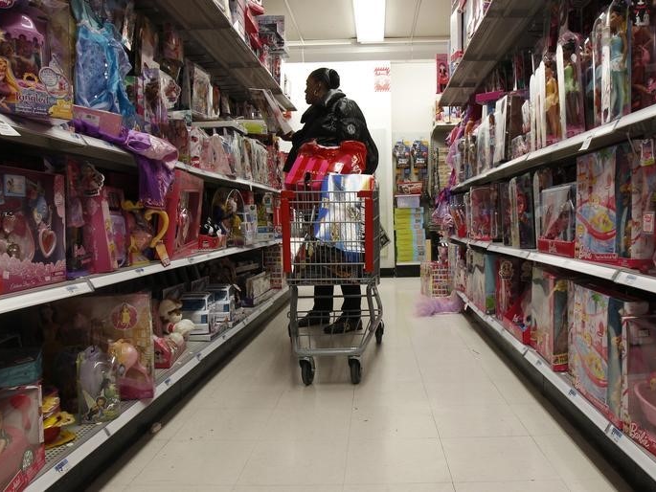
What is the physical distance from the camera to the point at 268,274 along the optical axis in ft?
12.8

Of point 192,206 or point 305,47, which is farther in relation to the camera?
point 305,47

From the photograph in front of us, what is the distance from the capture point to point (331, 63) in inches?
263

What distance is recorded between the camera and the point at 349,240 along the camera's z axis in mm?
2246

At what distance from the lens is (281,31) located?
4.23 m

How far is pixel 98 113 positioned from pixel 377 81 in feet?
18.3

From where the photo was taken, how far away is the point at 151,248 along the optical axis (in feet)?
6.16

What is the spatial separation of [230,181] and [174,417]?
4.73 feet

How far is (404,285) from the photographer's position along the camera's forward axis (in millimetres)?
5597

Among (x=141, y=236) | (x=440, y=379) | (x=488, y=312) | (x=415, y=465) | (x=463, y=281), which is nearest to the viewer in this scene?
(x=415, y=465)

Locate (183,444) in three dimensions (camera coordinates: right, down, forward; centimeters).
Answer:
(-55, 76, 166)

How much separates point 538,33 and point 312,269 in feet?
6.38

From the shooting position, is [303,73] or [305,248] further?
[303,73]

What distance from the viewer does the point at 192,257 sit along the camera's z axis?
84.8 inches

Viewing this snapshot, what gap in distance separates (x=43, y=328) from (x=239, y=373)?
43.2 inches

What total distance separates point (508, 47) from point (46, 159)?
2.78 metres

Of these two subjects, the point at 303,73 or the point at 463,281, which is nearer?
the point at 463,281

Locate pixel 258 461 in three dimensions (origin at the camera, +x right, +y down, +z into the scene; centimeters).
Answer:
(-24, 76, 152)

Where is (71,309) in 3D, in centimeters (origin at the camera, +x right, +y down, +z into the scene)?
(-95, 24, 161)

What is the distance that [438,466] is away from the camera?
4.73 ft

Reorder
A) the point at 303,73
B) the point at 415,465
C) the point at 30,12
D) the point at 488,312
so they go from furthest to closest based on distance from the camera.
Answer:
the point at 303,73 → the point at 488,312 → the point at 415,465 → the point at 30,12

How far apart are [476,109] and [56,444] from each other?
364 cm

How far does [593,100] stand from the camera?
4.93ft
